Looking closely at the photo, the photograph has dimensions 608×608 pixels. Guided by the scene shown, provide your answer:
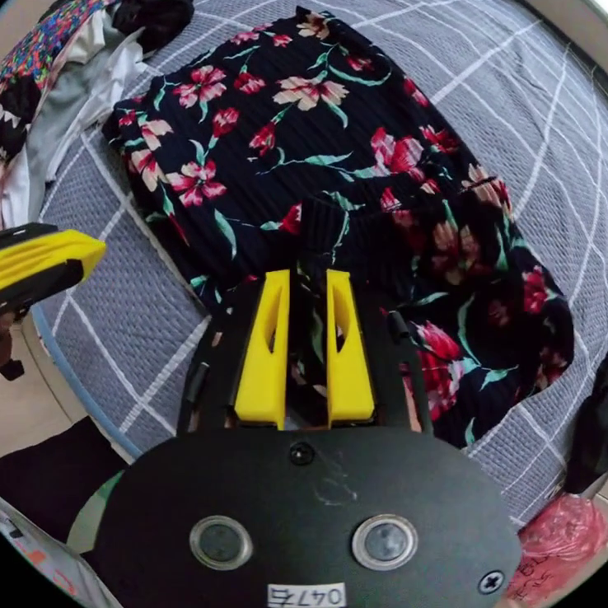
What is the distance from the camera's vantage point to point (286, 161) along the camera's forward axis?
19.7cm

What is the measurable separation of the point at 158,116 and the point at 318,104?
188 mm

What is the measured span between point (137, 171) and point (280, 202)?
0.16 meters

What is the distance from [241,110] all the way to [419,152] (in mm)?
203

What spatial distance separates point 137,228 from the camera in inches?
8.38

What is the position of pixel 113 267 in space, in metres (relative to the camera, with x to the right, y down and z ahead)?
(-0.224, -0.036, 0.217)

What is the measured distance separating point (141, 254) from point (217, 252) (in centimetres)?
10.3

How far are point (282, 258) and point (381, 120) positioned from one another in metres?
0.19

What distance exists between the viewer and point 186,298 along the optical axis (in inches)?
8.48

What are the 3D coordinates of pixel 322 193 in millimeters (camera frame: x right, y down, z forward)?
(16, -100, 194)

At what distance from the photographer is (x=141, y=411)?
0.750 feet

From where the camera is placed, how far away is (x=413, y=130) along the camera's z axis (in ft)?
0.62

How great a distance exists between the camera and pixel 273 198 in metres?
0.20

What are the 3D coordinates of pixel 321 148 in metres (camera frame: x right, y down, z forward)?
(0.016, -0.153, 0.196)

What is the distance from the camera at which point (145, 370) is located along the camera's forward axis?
0.22m

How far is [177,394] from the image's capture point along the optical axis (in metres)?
0.23

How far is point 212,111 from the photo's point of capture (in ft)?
0.64

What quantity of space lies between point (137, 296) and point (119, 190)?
134mm
